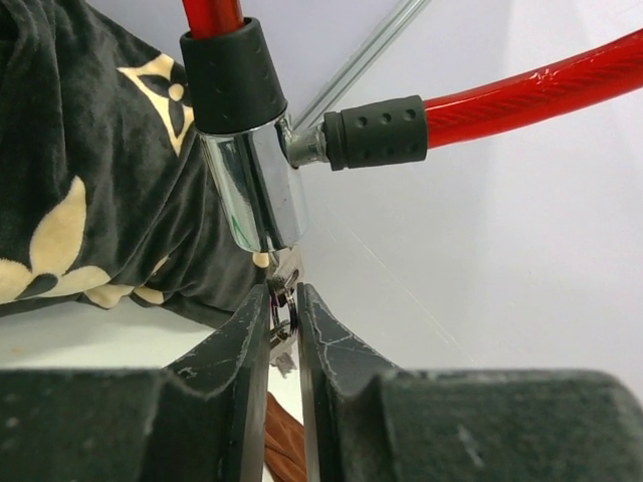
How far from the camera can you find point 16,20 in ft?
0.969

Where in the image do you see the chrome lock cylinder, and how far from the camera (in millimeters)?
[259, 196], 116 millimeters

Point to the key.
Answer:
[283,299]

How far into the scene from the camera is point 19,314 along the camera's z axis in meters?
0.399

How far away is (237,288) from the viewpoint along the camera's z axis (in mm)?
631

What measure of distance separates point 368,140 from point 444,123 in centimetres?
1.9

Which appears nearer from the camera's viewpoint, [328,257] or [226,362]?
[226,362]

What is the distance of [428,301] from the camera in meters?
0.757

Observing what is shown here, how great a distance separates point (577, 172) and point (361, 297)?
0.401 m

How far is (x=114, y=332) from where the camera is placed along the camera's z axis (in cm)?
48.4

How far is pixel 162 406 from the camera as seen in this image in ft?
0.120

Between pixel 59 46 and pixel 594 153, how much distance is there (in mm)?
733

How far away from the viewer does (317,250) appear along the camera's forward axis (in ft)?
2.794

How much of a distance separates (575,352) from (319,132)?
0.698 metres

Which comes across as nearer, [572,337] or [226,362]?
[226,362]

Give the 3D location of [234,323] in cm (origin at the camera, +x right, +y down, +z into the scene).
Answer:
(-2.1, 2.0, 10.3)

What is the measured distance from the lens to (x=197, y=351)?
86 millimetres

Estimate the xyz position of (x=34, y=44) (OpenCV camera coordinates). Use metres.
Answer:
(-0.210, -0.144, 0.301)

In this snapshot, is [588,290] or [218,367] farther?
[588,290]
